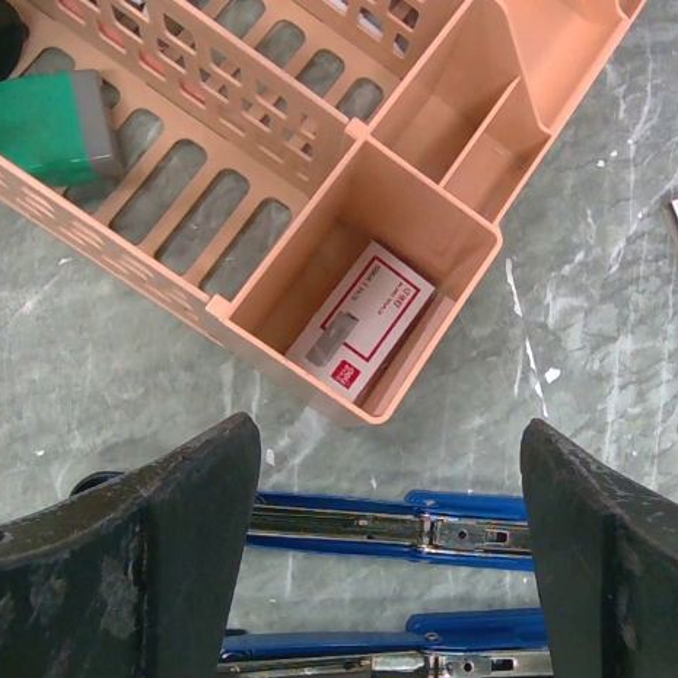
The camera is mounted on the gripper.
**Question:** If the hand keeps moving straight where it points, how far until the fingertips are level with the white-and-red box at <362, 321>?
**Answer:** Around 11.1 cm

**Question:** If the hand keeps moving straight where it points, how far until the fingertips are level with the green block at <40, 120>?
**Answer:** Around 15.5 cm

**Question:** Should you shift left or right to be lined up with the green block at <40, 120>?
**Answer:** Left

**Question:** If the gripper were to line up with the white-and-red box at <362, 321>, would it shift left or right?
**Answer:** Left

